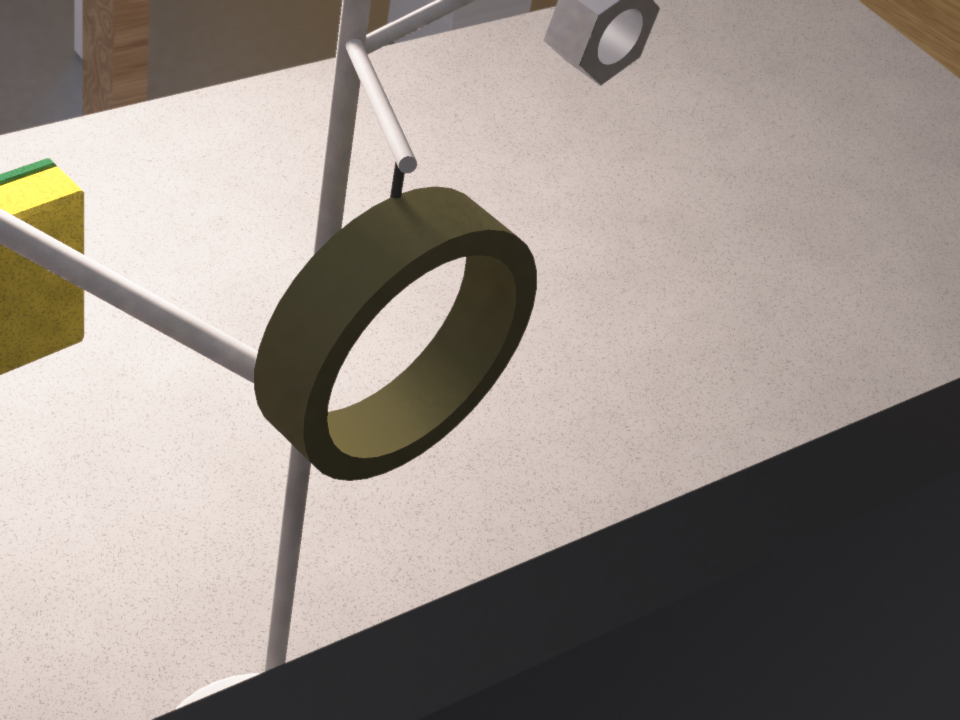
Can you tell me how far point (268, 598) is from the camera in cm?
94.8

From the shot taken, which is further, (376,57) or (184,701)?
(376,57)

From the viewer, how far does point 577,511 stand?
1.030 metres

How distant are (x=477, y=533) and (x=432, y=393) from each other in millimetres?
441

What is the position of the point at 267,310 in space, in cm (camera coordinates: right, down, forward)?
(-13.5, -3.2, 111.6)

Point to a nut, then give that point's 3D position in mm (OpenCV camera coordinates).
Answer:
(601, 34), at (47, -125, 675)

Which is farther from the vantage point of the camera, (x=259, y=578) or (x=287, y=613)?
(x=259, y=578)

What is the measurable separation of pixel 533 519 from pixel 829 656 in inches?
25.27

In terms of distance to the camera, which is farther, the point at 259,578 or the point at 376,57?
the point at 376,57

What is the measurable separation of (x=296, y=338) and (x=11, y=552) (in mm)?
495

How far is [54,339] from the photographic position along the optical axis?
76.2cm

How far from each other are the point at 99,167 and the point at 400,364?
26.7cm

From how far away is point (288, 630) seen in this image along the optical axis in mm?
786

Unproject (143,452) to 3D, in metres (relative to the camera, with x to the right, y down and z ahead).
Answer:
(-0.194, 0.053, 1.011)

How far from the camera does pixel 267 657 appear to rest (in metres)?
0.799

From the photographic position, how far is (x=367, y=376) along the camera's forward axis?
1.086 m

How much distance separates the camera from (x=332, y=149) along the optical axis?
1.978 feet

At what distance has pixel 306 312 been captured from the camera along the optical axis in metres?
0.503
